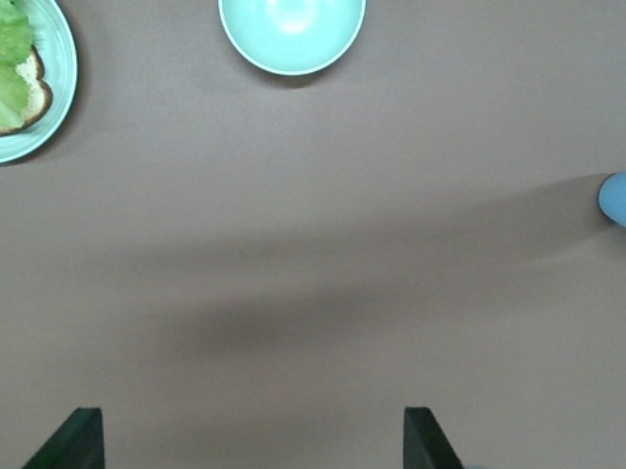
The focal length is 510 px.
**Question:** Is the spot at pixel (254,121) less than 0.2 m out from the lens?
**Answer:** No

**Question:** How far back is the spot at pixel (559,239) relative to the spot at pixel (330,20), as seen by the camera, in metres? Just the number.
**Answer:** 0.084

**Question:** farther from camera: the spot at pixel (597,5) or the spot at pixel (410,468)?
**Answer:** spot at pixel (597,5)

**Question:** Depth to the spot at pixel (0,314), please. (in metres) Just the number.
**Answer:** 0.540

**Question:** I'd like the distance from the camera to the spot at pixel (400,465). (in metres) Just the number.
**Answer:** 0.620

